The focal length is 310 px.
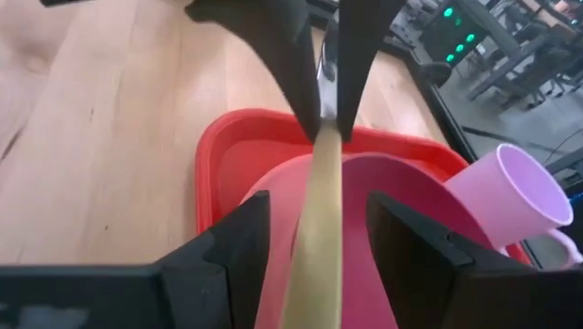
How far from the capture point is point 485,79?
3050 millimetres

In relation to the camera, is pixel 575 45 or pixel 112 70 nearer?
pixel 112 70

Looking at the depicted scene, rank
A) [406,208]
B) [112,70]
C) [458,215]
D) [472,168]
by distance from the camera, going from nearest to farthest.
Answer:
[406,208] < [458,215] < [112,70] < [472,168]

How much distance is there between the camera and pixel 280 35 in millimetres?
108

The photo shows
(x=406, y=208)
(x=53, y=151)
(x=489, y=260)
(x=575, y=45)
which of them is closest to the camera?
(x=489, y=260)

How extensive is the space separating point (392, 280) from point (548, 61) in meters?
3.924

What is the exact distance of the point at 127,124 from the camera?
0.237 meters

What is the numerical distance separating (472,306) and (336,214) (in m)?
0.063

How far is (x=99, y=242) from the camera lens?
0.184 meters

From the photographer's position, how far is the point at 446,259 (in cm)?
6.3

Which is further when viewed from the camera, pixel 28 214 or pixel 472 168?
pixel 472 168

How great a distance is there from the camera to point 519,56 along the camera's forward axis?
275.7 cm

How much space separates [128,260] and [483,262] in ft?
0.623

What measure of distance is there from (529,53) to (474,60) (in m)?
0.704

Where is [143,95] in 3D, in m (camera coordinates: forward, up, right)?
(0.259, 0.059, -0.127)

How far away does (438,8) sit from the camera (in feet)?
10.627

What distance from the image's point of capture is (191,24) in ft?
1.130

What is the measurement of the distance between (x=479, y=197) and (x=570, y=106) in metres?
4.305

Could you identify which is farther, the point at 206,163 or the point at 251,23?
the point at 206,163

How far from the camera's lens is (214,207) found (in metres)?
0.216

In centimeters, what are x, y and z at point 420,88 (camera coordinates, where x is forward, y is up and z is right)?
(51.7, 12.8, 21.8)

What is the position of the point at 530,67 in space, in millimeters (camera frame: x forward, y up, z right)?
(3046, 975, 2401)

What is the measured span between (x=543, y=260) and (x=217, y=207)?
1.234 ft
